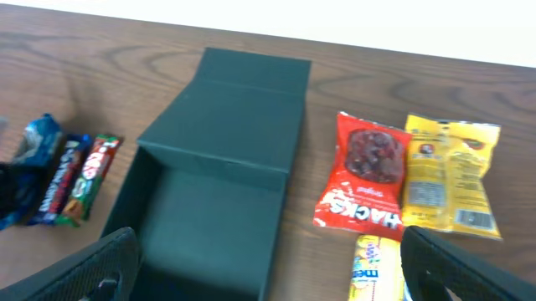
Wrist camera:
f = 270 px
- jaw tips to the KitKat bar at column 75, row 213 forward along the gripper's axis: 23.1 cm.
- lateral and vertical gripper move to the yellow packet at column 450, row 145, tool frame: Right 25.5 cm, down 7.8 cm.
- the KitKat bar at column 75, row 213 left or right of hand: Left.
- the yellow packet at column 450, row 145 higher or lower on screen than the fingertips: Higher.
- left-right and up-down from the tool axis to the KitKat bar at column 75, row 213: Left 26.6 cm, down 16.7 cm.
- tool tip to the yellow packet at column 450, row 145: 38.0 cm.
